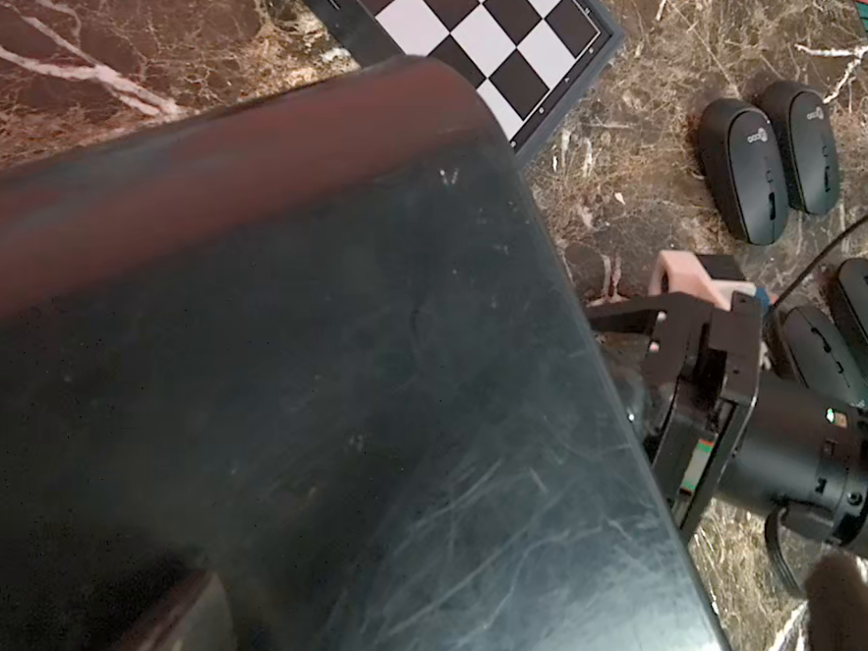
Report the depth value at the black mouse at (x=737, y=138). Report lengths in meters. 0.427
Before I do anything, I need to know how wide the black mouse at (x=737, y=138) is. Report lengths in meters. 0.052
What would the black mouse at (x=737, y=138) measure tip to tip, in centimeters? 9.5
